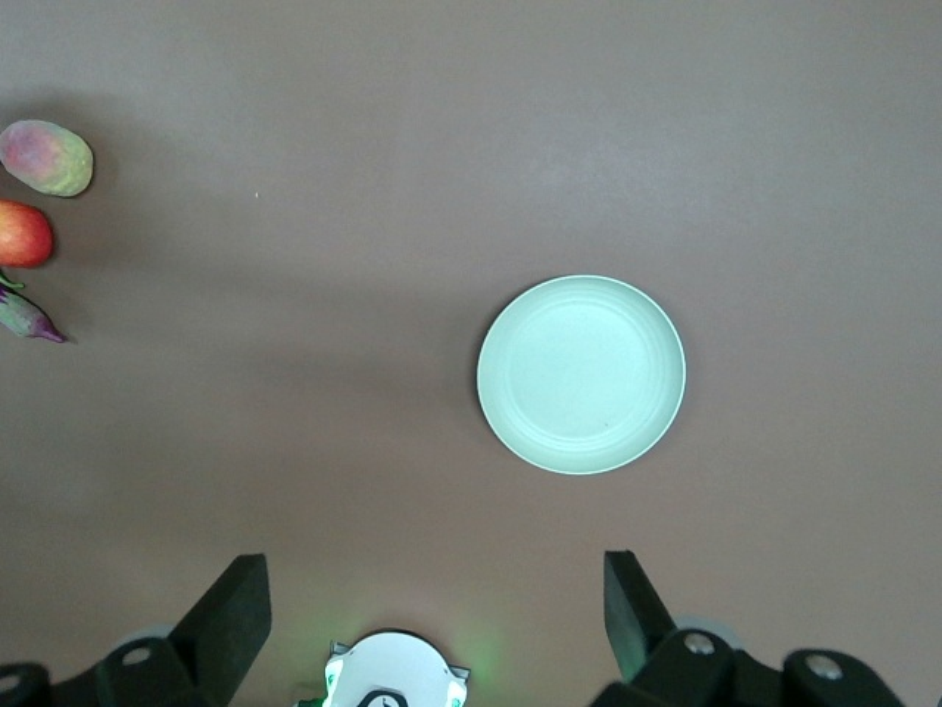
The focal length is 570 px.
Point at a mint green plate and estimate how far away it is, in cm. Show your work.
Position in the image: (580, 364)
Opposite edges: (477, 374), (685, 374)
Apparent size = 685 - 477 = 208 px
Physical size ≈ 22.2 cm
Depth = focal length * physical size / apparent size = 570 * 22.2 / 208 = 60.8 cm
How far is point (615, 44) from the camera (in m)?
0.558
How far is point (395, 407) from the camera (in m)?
0.661
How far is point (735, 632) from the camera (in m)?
0.689
